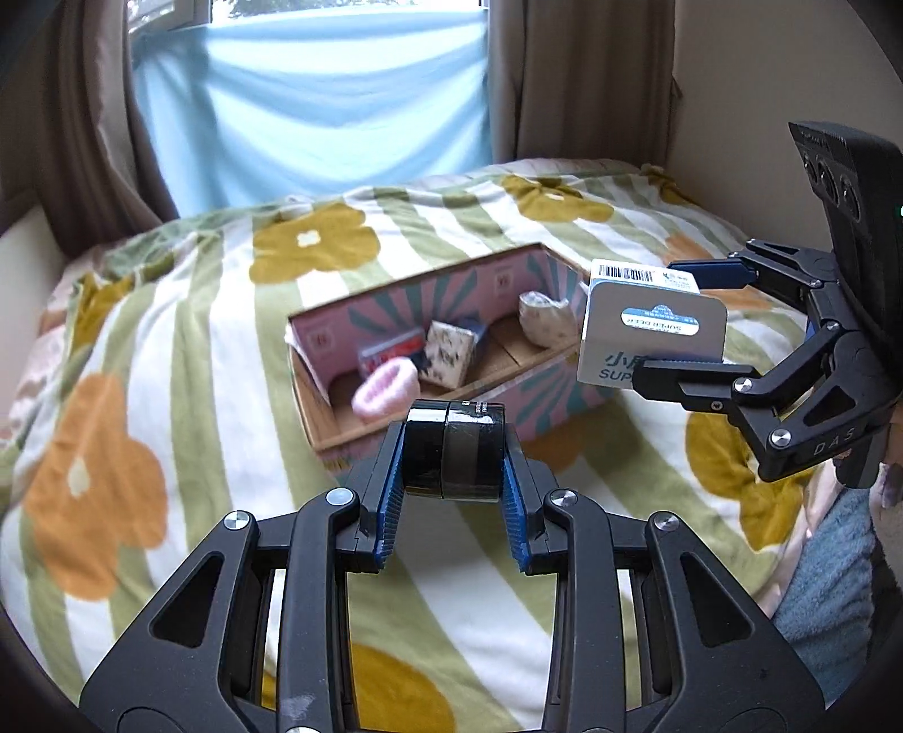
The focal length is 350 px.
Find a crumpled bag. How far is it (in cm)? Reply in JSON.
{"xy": [544, 318], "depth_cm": 38.8}
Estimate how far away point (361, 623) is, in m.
0.206
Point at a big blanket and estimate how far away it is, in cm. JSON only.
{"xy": [187, 350], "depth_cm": 35.5}
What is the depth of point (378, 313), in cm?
37.2
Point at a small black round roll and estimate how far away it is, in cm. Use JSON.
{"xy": [454, 451], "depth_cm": 10.4}
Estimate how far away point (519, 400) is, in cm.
28.1
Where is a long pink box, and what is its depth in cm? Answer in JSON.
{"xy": [513, 287], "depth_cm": 43.7}
